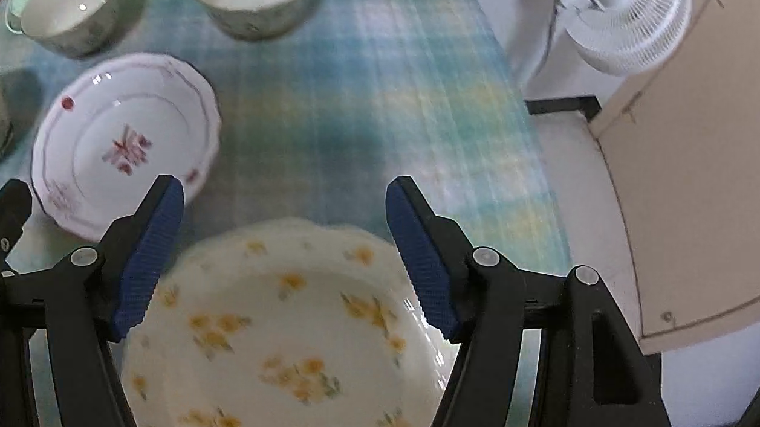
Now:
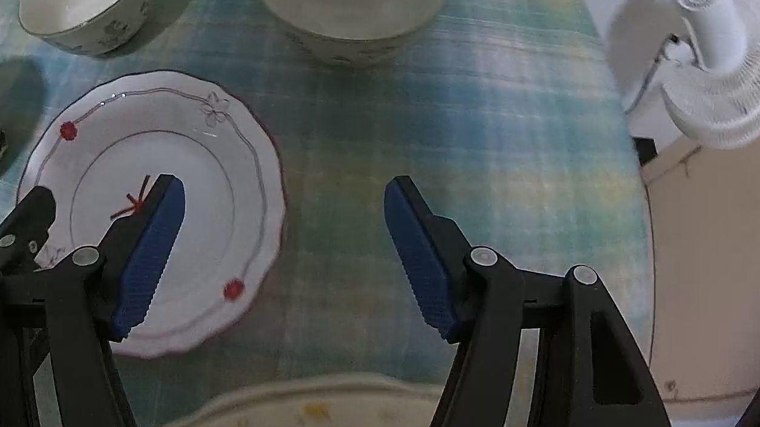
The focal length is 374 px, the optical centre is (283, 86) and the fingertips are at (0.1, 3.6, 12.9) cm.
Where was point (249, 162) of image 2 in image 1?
[196, 100]
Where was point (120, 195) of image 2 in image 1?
[107, 142]
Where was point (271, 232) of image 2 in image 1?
[212, 135]
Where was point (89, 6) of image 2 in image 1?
[74, 17]
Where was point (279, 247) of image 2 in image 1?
[219, 144]
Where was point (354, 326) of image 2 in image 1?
[282, 204]
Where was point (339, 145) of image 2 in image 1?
[259, 88]
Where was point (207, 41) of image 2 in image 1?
[161, 36]
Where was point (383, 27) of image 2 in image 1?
[279, 1]
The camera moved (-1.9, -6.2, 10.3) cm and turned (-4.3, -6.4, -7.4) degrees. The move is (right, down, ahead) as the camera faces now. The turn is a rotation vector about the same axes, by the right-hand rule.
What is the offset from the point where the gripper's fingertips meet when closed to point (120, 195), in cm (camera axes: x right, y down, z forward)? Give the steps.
In image 1: (107, 142)
Lens distortion: too large to triangulate
Estimated depth ≈ 21.8 cm
Right of the camera ≈ -10.6 cm
Down from the camera ≈ 7.1 cm
Offset = (right, down, depth) - fingertips = (-10.6, 7.1, 21.8) - (0.1, 3.6, 12.9) = (-10.7, 3.5, 8.9) cm
If I closed now, would that point be between the fingertips? no
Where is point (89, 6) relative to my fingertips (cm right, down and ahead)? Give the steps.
In image 1: (74, 17)
Lens distortion: too large to triangulate
Estimated depth ≈ 29.2 cm
Right of the camera ≈ -17.1 cm
Down from the camera ≈ -7.0 cm
Offset = (right, down, depth) - fingertips = (-17.1, -7.0, 29.2) - (0.1, 3.6, 12.9) = (-17.2, -10.6, 16.3) cm
If I closed now, would that point be between the fingertips? no
